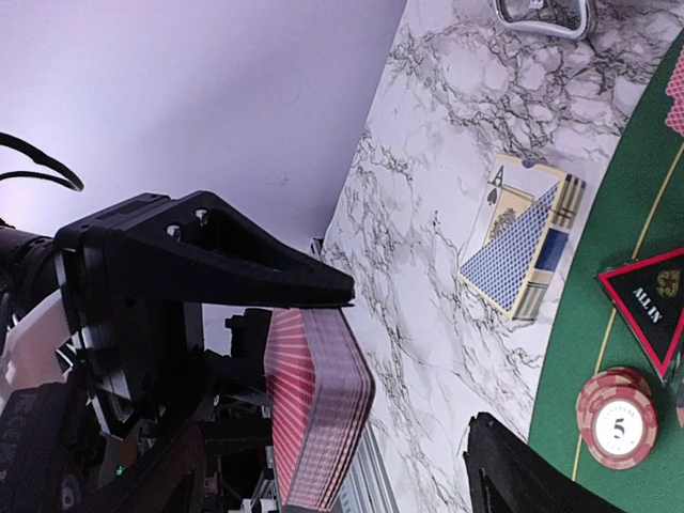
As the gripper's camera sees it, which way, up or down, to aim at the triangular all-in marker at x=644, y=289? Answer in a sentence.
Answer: To be aimed dead at the triangular all-in marker at x=644, y=289, I should move in my camera view up.
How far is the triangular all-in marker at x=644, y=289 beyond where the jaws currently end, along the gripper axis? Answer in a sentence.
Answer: The along-axis distance from the fingertips to the triangular all-in marker at x=644, y=289 works out to 0.042 m.
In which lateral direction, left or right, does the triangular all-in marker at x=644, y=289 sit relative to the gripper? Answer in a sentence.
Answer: In this image, the triangular all-in marker at x=644, y=289 sits on the gripper's right.
